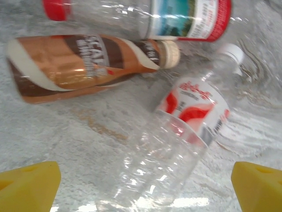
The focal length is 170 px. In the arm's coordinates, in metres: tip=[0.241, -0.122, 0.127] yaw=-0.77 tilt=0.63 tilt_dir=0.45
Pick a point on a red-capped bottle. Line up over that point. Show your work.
Red-capped bottle: at (176, 17)
Spot straight below the gripper: (121, 149)
Offset right in the image ≈ 0.047 m
Offset up in the image ≈ 0.136 m
Image right, in the arm's axes = (cos(yaw), sin(yaw)) = (cos(-0.77), sin(-0.77)) = (0.718, -0.696)
Image up, in the arm's axes = (-sin(yaw), cos(yaw)) = (0.696, 0.718)
Move = offset right · image right + offset up · image up = 0.047 · (0.718, -0.696) + 0.136 · (0.696, 0.718) = (0.128, 0.065) m
Goal = tip + move = (0.241, -0.122) + (0.128, 0.065) = (0.369, -0.057) m
Distance to move = √(0.128² + 0.065²) = 0.144 m
Lined up already (within 0.02 m)? 0.144 ≥ 0.02, so no
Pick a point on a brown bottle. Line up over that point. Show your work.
Brown bottle: at (83, 61)
Spot straight below the gripper: (121, 149)
Offset right in the image ≈ -0.041 m
Offset up in the image ≈ 0.079 m
Image right, in the arm's axes = (cos(yaw), sin(yaw)) = (cos(-0.77), sin(-0.77)) = (0.718, -0.696)
Image up, in the arm's axes = (-sin(yaw), cos(yaw)) = (0.696, 0.718)
Move = offset right · image right + offset up · image up = -0.041 · (0.718, -0.696) + 0.079 · (0.696, 0.718) = (0.026, 0.085) m
Goal = tip + move = (0.241, -0.122) + (0.026, 0.085) = (0.267, -0.037) m
Distance to move = √(0.026² + 0.085²) = 0.089 m
Lined up already (within 0.02 m)? 0.089 ≥ 0.02, so no
